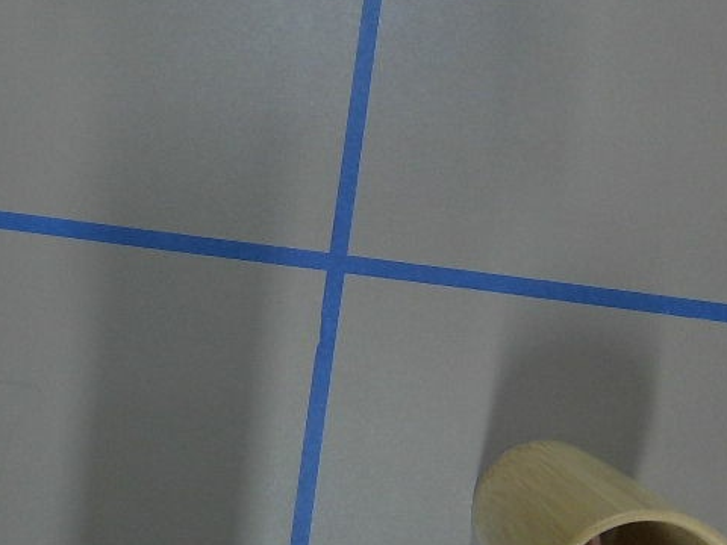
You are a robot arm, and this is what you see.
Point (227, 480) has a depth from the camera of 38.3 centimeters.
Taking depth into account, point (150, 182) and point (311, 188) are 9.0 centimeters apart.
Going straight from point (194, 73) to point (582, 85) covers 21.5 centimeters.
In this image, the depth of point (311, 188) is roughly 38.8 centimeters.
